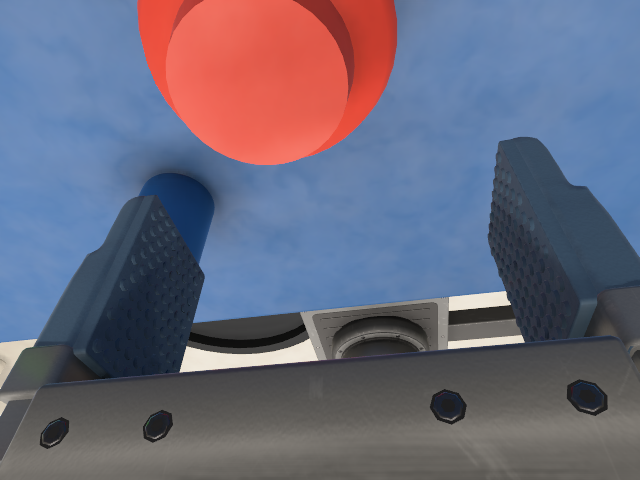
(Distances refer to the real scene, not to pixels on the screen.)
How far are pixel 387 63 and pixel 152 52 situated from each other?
0.314 feet

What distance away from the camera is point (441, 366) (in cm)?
6.3

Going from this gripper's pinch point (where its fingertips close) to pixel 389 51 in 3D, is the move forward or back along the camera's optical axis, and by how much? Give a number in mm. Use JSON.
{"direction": "forward", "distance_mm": 45}

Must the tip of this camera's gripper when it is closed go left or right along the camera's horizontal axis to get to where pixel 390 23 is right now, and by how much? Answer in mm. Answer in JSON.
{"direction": "right", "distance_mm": 25}

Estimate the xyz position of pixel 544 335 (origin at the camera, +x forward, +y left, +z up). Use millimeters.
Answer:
(93, -48, -21)

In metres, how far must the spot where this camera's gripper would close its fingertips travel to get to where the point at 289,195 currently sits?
0.23

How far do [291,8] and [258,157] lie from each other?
0.06 metres

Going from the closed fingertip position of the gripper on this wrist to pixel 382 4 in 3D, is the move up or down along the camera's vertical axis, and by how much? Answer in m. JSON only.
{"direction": "up", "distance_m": 0.083}

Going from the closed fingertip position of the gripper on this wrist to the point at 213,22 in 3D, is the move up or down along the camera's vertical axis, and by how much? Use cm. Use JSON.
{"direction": "up", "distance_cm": 6.5}

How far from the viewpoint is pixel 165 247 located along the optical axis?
0.413ft

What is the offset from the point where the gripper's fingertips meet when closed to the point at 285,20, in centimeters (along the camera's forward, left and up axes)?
(1.0, 1.4, 6.5)

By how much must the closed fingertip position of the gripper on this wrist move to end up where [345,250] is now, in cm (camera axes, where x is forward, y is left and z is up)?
(27.2, -2.1, -1.6)

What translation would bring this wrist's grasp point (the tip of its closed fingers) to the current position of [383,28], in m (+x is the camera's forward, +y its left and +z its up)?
(0.036, -0.022, 0.076)

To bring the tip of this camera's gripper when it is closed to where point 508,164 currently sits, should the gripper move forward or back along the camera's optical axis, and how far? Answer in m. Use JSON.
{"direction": "back", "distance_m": 0.026}

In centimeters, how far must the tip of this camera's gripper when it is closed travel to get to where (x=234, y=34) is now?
7.1

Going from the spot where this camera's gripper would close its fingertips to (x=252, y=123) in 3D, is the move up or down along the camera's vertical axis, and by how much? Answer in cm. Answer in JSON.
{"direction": "up", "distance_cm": 3.9}

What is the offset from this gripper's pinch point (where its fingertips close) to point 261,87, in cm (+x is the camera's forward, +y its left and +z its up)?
(2.6, 2.4, 4.9)

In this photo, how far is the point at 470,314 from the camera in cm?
61.8

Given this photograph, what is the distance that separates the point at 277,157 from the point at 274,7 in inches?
2.24

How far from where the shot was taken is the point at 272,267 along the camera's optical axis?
42.2cm
